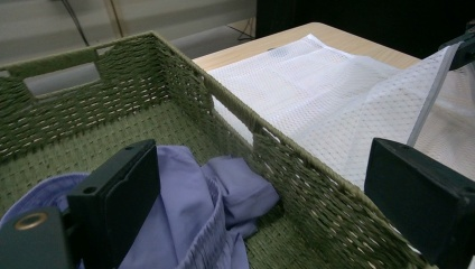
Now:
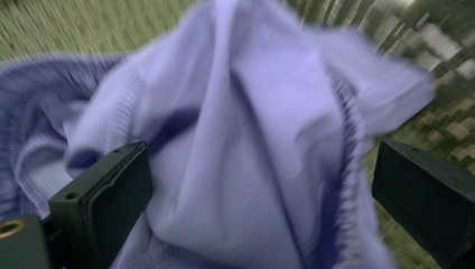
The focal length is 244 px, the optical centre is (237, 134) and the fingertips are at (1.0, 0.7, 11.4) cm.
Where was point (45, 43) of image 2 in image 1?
[68, 165]
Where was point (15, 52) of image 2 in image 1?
[49, 171]
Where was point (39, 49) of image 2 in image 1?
[64, 169]
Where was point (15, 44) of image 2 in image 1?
[50, 166]
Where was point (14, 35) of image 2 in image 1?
[51, 161]
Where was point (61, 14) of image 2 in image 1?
[83, 149]
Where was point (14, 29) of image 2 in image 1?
[52, 158]
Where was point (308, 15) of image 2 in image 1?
[224, 148]
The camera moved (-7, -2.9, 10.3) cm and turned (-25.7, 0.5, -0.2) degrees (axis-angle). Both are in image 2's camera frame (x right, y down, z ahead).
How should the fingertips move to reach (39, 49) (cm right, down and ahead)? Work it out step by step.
In image 1: (64, 169)
Lens distortion: small, but the shift is too small to rely on once the turn is undone
Depth ≈ 19.8 cm
Right of the camera ≈ -16.3 cm
Down from the camera ≈ -7.0 cm
From the fingertips = (right, down, depth) - fingertips = (-16.3, -7.0, 19.8) - (1.0, 0.7, 11.4) = (-17.3, -7.7, 8.4) cm
Is that point where the fingertips would close? no
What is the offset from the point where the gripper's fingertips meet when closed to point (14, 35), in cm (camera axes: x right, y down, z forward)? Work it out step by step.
In image 1: (51, 161)
Lens distortion: small, but the shift is too small to rely on once the turn is undone
Depth ≈ 20.2 cm
Right of the camera ≈ -18.7 cm
Down from the camera ≈ -8.3 cm
From the fingertips = (right, down, depth) - fingertips = (-18.7, -8.3, 20.2) - (1.0, 0.7, 11.4) = (-19.7, -9.0, 8.8) cm
Is that point where the fingertips would close? no
